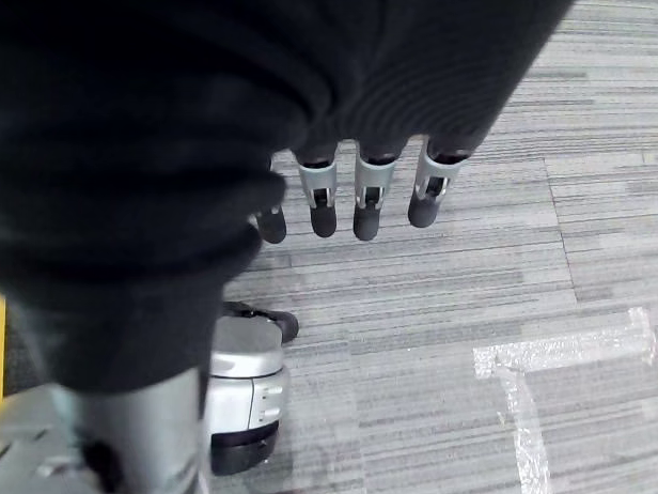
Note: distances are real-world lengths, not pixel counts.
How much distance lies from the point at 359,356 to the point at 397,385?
0.268 feet

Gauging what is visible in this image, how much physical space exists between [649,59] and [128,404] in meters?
1.201

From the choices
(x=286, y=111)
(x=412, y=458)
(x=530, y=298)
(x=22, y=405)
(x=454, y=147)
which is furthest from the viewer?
(x=530, y=298)

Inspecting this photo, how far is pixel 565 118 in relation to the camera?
2.489ft

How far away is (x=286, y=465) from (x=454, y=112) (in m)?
0.582

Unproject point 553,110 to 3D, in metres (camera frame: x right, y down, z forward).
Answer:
(0.483, -0.292, 0.759)

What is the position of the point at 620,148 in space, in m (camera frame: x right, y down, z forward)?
(0.628, -0.212, 0.759)

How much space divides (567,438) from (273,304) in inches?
22.48

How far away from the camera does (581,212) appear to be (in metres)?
0.708

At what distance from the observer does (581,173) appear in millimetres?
730

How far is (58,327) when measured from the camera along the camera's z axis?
57 mm

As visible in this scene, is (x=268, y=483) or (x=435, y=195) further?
(x=268, y=483)

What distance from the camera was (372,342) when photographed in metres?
0.584

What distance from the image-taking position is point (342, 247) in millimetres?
622

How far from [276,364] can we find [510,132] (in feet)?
2.261

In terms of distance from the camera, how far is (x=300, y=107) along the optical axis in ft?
0.211

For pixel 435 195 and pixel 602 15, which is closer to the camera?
pixel 435 195

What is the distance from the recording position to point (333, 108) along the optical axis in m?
0.077

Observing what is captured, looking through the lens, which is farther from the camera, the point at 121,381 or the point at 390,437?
the point at 390,437

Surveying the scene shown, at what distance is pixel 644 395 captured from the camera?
2.065ft

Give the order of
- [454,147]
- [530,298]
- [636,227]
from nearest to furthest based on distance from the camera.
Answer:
[454,147] < [530,298] < [636,227]

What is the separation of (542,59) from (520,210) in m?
0.366

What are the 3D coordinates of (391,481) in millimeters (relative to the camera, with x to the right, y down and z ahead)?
(102, 382, 536)
